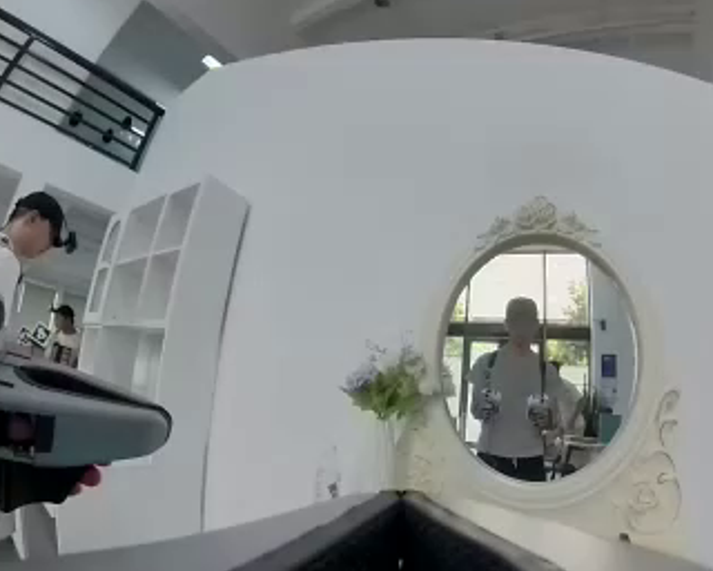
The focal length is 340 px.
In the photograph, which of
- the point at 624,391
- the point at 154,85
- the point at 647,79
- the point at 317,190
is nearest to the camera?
the point at 624,391

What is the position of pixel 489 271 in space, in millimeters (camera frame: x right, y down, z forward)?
(334, -42, 810)

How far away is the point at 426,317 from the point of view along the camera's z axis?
814 millimetres

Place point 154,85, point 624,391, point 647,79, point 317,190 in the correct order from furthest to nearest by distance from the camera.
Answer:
point 154,85 > point 317,190 > point 647,79 > point 624,391

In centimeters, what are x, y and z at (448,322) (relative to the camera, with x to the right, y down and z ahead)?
(23.2, 9.1, 82.1)

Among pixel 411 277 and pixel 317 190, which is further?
pixel 317 190

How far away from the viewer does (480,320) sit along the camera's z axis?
0.788m

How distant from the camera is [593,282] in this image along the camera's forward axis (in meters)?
0.671

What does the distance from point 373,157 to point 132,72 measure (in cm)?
395.0

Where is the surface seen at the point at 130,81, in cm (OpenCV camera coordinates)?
(-257.5, -232.1, 326.8)

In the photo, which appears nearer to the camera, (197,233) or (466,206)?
(466,206)

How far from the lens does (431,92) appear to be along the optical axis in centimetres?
110.4

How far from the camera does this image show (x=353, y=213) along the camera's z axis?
1114 mm

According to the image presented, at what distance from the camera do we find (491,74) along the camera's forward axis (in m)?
1.002

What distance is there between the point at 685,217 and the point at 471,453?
2.499 feet

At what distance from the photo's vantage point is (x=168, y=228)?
140.9cm

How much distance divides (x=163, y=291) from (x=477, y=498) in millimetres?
1340

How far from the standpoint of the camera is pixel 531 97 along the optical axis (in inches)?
35.12

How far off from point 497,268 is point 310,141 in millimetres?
976

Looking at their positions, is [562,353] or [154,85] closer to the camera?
[562,353]

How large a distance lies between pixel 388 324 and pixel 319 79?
132.1 centimetres

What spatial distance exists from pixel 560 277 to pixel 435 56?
1.003m

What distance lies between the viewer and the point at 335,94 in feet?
4.646
